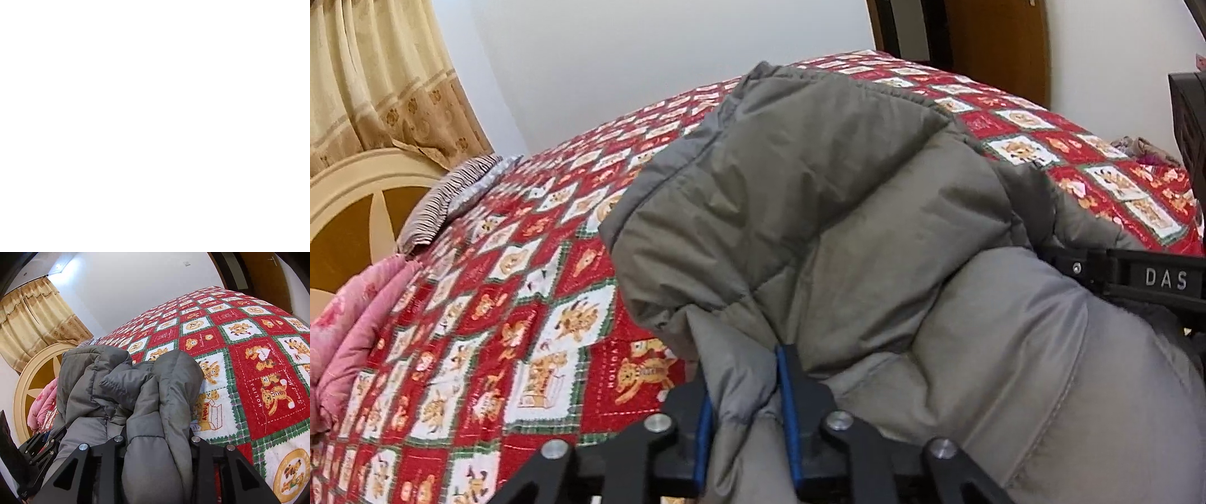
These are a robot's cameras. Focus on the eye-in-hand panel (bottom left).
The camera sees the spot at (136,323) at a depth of 0.76 meters.
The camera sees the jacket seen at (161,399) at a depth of 0.10 meters.
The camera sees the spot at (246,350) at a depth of 0.14 meters.
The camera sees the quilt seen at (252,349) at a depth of 0.13 meters.
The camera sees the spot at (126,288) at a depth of 1.50 meters.
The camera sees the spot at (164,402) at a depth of 0.10 meters.
